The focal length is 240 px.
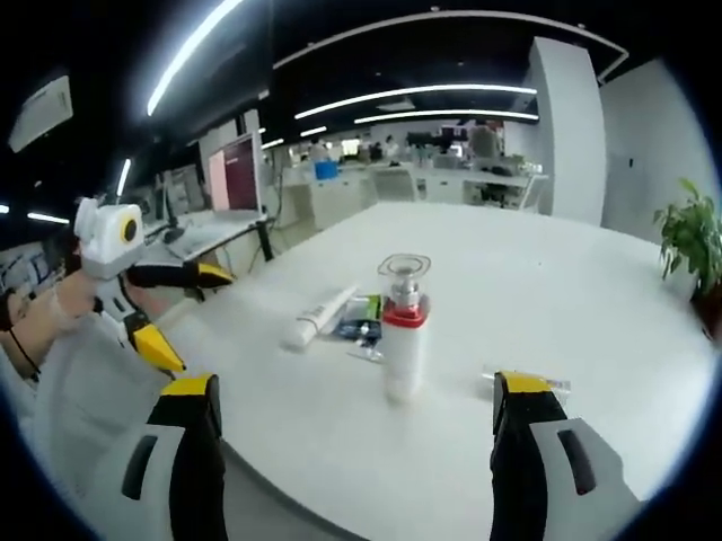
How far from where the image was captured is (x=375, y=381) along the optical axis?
0.28 metres

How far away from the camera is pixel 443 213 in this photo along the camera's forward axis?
93.1cm

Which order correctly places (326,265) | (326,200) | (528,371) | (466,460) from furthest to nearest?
(326,200)
(326,265)
(528,371)
(466,460)

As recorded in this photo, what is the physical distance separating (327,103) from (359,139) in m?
1.12

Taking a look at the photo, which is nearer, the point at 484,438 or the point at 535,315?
the point at 484,438

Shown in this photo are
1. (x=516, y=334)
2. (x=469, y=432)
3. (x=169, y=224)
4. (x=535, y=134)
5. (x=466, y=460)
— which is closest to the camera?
(x=466, y=460)

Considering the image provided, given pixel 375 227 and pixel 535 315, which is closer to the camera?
pixel 535 315

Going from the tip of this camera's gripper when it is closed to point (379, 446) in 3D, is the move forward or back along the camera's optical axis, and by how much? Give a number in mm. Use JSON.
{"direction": "forward", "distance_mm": 67}

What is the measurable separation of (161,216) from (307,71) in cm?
370.2

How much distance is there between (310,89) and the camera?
358.2cm

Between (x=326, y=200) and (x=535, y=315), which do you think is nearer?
(x=535, y=315)

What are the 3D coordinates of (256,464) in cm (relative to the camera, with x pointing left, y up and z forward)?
(10.7, -20.6, 17.5)

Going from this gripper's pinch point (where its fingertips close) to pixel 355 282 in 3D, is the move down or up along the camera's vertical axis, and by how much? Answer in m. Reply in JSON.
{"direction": "up", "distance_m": 0.033}

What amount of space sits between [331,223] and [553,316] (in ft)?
9.59

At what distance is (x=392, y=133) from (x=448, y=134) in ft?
4.14

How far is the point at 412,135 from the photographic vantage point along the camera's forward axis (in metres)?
4.56

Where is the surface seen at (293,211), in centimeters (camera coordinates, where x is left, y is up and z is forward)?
(100.1, 95.6, 361.0)

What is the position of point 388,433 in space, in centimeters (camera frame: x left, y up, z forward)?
(-3.3, -17.0, 20.8)

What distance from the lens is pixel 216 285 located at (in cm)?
26.2

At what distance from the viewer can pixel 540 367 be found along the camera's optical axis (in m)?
0.23

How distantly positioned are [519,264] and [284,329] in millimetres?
537

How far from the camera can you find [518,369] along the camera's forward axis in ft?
0.80

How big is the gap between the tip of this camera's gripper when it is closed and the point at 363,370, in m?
0.18

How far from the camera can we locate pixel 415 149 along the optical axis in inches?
183.83

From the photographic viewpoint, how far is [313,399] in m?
0.26

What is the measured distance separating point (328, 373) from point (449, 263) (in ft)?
1.24

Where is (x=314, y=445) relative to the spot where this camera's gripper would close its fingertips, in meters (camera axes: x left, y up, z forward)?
(0.057, -0.129, 0.073)
